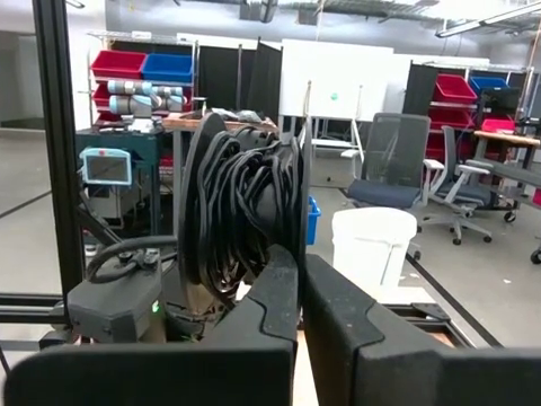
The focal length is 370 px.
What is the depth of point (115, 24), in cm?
507.0
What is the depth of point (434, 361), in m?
0.04
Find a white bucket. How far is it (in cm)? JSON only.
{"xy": [373, 230], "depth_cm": 179.8}
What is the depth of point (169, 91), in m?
3.09
